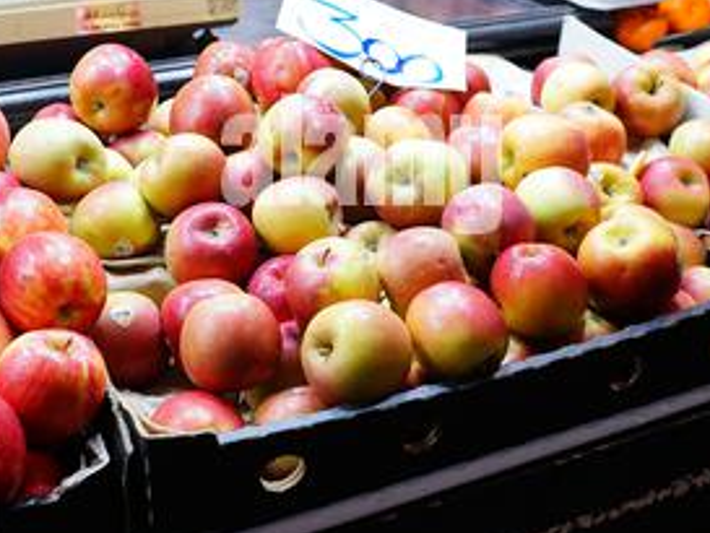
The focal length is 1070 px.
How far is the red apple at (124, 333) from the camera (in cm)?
119.9
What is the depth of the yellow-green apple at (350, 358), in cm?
109.1
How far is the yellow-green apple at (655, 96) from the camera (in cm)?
170.5
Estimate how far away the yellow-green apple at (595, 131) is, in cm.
158.7
